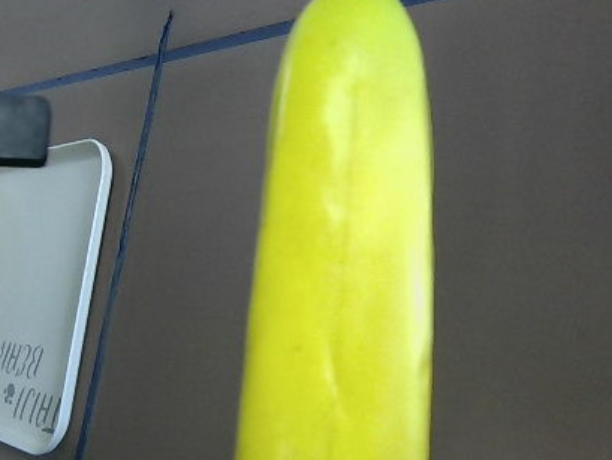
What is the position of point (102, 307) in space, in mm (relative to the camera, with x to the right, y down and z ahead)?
(-164, 63, 544)

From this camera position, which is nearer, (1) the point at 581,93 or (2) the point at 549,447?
(2) the point at 549,447

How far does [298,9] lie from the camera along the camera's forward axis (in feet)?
1.563

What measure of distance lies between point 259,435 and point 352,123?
0.052 m

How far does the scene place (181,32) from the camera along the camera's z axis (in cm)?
55.8

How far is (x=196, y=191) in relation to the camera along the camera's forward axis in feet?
1.647

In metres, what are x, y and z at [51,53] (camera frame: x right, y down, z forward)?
(-0.261, -0.181, 0.699)

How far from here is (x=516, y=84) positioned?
360 millimetres

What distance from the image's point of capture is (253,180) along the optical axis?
46.7 centimetres

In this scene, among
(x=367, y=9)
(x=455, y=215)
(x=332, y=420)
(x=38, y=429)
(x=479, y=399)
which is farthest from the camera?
(x=38, y=429)

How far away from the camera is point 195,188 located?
50.4 cm

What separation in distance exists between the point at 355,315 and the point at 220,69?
0.434 meters

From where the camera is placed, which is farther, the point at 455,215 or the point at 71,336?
the point at 71,336

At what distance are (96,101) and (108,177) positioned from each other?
93 millimetres

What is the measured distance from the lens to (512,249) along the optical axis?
340mm

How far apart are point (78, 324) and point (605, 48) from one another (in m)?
0.417

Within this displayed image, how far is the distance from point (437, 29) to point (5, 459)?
19.57 inches

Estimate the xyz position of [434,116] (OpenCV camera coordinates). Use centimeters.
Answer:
(6.9, -6.2, 38.6)

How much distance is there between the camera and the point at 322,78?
0.388 ft

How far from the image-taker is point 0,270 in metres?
0.665

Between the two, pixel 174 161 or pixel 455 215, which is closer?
pixel 455 215

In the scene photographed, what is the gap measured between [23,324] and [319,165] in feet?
1.882

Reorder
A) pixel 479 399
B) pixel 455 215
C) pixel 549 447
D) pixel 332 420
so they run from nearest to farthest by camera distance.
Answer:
pixel 332 420 → pixel 549 447 → pixel 479 399 → pixel 455 215
